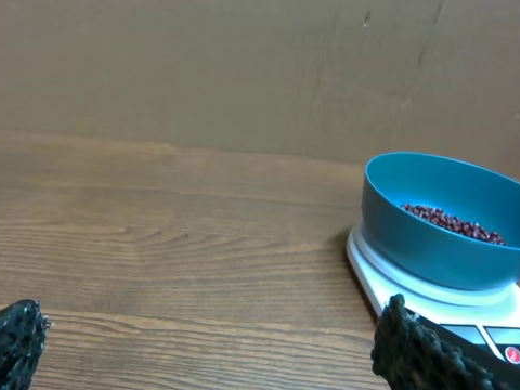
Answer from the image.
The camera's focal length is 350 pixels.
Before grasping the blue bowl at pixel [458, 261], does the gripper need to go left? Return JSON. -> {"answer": false}
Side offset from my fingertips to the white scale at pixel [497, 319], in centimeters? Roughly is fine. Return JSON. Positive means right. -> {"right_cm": 24}
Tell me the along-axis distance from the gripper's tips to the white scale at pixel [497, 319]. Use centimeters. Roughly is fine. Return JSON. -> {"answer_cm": 15}
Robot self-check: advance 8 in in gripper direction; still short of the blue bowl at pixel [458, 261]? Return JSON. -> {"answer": false}
